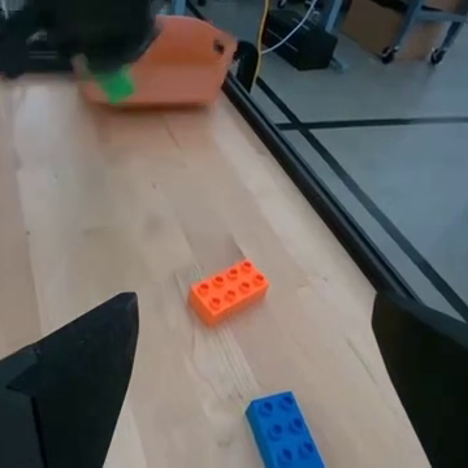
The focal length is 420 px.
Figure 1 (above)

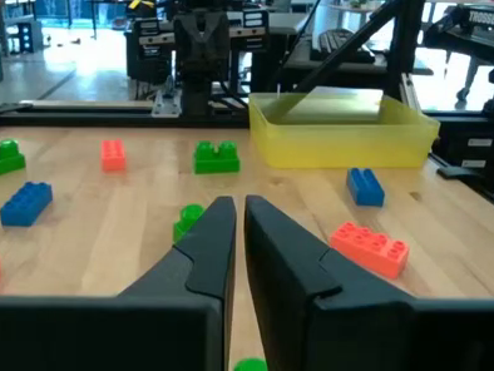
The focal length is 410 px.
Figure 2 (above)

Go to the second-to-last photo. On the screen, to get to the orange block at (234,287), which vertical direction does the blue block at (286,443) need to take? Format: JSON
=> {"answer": "up"}
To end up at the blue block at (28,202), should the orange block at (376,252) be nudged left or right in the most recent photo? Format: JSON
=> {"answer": "left"}
